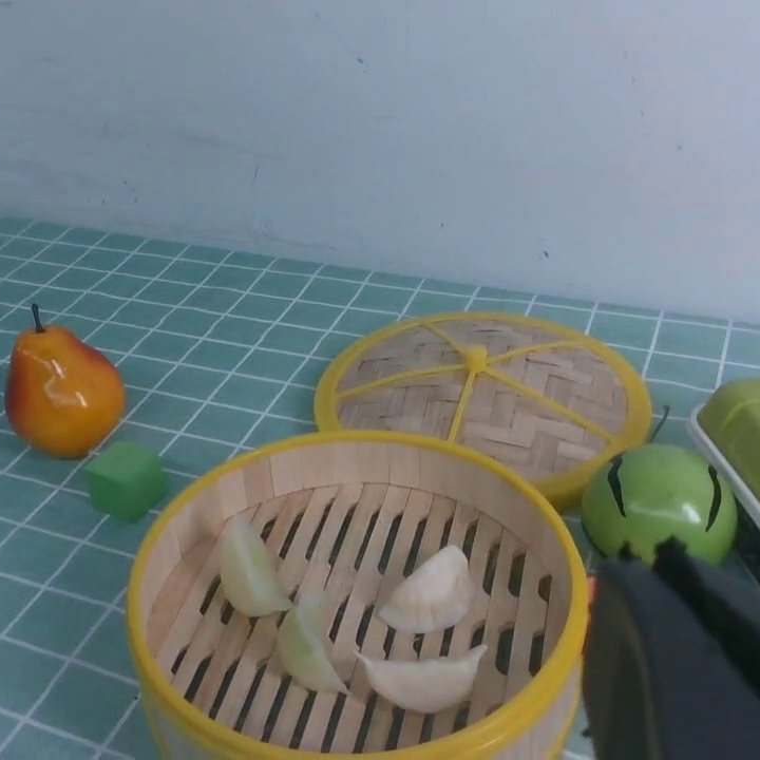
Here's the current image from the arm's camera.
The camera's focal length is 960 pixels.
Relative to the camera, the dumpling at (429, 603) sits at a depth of 47.6 cm.
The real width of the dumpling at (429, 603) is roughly 3.1 cm.
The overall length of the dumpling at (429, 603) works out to 4.7 cm.
